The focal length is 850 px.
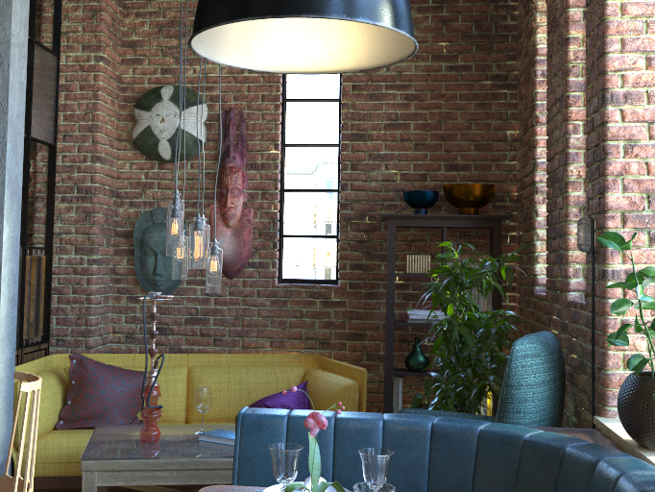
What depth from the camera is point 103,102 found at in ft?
17.8

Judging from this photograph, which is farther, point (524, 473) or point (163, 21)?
point (163, 21)

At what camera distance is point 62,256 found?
5393 millimetres

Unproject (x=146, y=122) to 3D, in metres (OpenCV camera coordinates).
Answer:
(-1.22, -0.83, 5.60)

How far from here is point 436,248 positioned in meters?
5.55

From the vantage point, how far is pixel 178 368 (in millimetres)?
5328

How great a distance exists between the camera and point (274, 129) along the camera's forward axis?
566 cm

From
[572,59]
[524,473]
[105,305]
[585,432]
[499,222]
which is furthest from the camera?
[105,305]

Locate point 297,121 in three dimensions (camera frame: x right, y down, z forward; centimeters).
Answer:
(-21, -85, 577)

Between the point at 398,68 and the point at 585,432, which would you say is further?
the point at 398,68

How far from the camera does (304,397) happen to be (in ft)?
17.0

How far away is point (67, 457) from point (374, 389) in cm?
199

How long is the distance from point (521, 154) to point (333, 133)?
127 cm

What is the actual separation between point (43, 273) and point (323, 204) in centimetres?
188

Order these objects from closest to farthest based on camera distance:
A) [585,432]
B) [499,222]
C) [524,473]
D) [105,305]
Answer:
1. [524,473]
2. [585,432]
3. [499,222]
4. [105,305]

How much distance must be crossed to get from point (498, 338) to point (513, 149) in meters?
1.51

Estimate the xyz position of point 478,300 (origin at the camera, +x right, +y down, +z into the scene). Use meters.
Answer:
(0.92, 0.33, 5.24)

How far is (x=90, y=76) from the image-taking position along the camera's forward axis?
17.7ft

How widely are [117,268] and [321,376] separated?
1613mm

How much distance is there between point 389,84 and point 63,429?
9.69ft

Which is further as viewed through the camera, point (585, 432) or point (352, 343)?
point (352, 343)

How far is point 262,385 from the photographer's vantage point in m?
5.33

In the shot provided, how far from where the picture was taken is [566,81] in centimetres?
393
